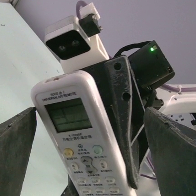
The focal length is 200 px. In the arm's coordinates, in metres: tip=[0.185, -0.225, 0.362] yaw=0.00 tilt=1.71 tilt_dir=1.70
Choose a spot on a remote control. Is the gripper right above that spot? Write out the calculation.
Remote control: pixel (79, 131)
Going straight down, the gripper lands at: (90, 111)
Gap right in the picture ≈ -0.002 m
Gap up in the picture ≈ -0.014 m
Picture right, in the arm's axes = (cos(yaw), sin(yaw)) = (cos(0.00), sin(0.00)) = (1.000, 0.000)
Picture up, in the arm's axes = (-sin(yaw), cos(yaw)) = (0.000, 1.000)
Move = gap right · picture right + gap up · picture up = -0.002 · (1.000, 0.000) + (-0.014) · (0.000, 1.000) = (-0.002, -0.014) m
Target = tip + move = (0.185, -0.225) + (-0.002, -0.014) = (0.183, -0.239) m
Distance to move = √((-0.002)² + (-0.014)²) = 0.014 m
Lined up (within 0.02 m)? 0.014 < 0.02, so yes
